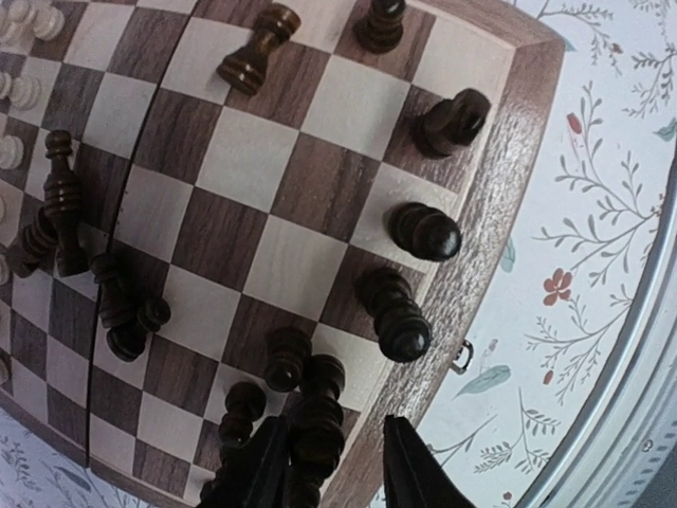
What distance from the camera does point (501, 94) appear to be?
0.380ft

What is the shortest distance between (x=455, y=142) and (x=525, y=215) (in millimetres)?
81

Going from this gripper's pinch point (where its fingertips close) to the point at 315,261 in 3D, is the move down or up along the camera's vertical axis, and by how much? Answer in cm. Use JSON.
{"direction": "up", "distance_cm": 4.7}

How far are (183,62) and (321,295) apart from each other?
10.1cm

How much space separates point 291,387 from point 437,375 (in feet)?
0.20

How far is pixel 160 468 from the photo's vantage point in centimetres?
14.1

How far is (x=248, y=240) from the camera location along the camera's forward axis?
0.408 feet

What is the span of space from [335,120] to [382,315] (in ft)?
0.22

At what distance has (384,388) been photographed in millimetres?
133

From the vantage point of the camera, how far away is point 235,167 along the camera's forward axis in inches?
4.75

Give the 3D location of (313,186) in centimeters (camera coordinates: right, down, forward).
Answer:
(-0.8, -2.1, 12.2)

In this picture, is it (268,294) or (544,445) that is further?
(544,445)

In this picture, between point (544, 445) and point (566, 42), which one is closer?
point (566, 42)

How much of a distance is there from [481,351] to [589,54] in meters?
0.16

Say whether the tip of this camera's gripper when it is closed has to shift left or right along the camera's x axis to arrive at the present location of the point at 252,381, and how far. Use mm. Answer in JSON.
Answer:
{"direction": "left", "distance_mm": 33}

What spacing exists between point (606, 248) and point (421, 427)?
0.430 ft

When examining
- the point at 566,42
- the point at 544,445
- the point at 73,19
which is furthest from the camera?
the point at 544,445

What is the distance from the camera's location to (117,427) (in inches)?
5.42

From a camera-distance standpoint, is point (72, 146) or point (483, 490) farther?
point (483, 490)

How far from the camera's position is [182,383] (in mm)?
133

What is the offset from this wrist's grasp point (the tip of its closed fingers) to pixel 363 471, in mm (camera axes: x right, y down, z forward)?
(12, 47, 46)

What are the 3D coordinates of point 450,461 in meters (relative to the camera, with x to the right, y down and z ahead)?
(0.062, 0.116, 0.166)

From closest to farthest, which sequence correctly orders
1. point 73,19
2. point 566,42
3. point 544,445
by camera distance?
point 73,19 < point 566,42 < point 544,445

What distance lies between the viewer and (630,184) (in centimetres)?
14.3

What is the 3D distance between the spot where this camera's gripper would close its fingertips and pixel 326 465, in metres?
0.02

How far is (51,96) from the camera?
116 mm

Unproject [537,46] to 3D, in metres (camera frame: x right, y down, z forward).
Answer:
(0.080, -0.080, 0.112)
